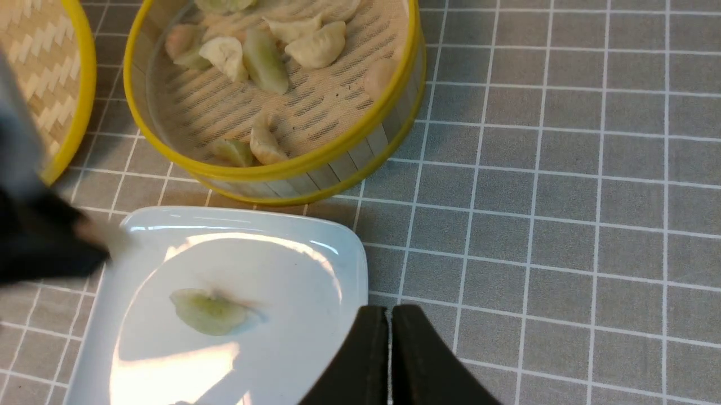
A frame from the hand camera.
Prompt: Need depth of the surface at (179,324) from the camera. Report lengths in centimetres. Roughly is fine. Leave out the unit.
Response: 44

Prompt: need distance the surface at (333,135) to the surface at (241,270)
Report lengths in centimetres. Roughly is fine. Leave out the unit.
Response: 14

Prompt: Depth to the surface at (241,270), please. Report lengths in centimetres. Roughly is fine. Leave out the unit.
Response: 44

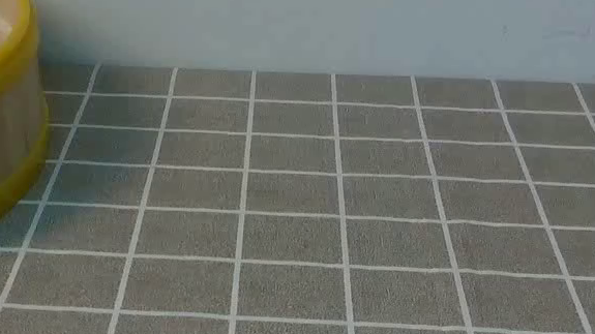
Prompt: Need depth of the surface at (588,107) from the camera. Report lengths in centimetres. Roughly is fine. Leave out the unit.
Response: 57

Prompt: need distance the surface at (327,78) to the surface at (184,95)
Report lengths in centimetres. Roughly is fine. Leave out the unit.
Response: 9

Prompt: Depth to the surface at (184,95), please. Report lengths in centimetres. Roughly is fine. Leave out the unit.
Response: 55

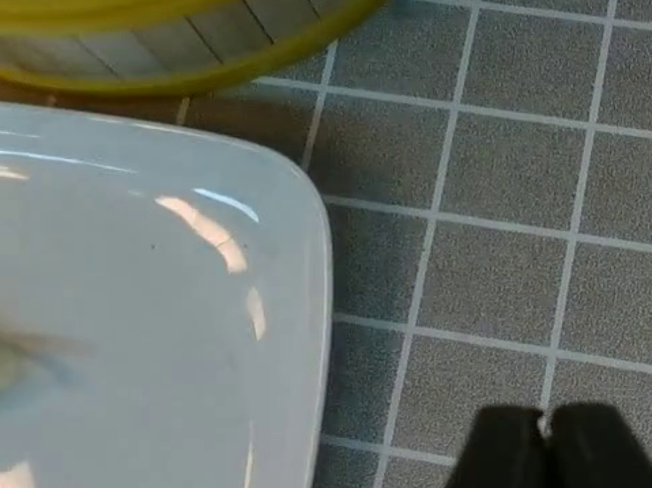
Prompt: Need depth of the surface at (458,93) from the camera. Report lengths in centimetres. Roughly is fine. Leave out the unit.
Response: 43

Prompt: need distance the surface at (633,55) to the surface at (609,184)
Report lengths in centimetres. Roughly is fine. Leave out the unit.
Response: 5

Prompt: Depth to the surface at (609,184), please. Report lengths in centimetres. Roughly is fine. Leave out the unit.
Response: 41

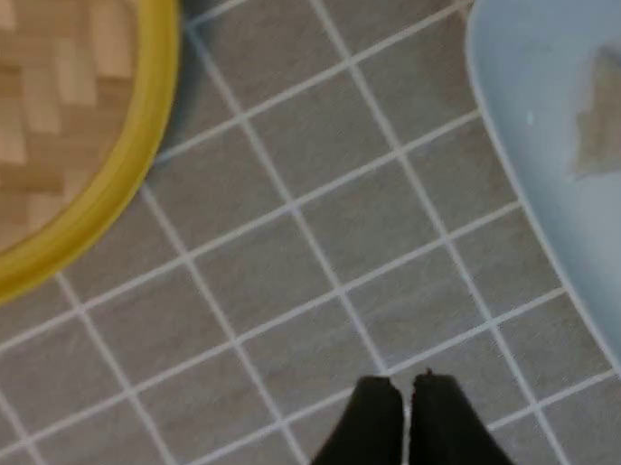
Prompt: Need depth of the surface at (475,23) from the camera. Report lengths in centimetres. Roughly is fine. Leave out the unit.
Response: 27

Prompt: need distance the surface at (603,205) to the surface at (245,260)
Report lengths in centimetres. Roughly is fine. Leave out the unit.
Response: 14

Prompt: Depth to the surface at (319,277), please. Report lengths in centimetres. Roughly is fine. Leave out the unit.
Response: 32

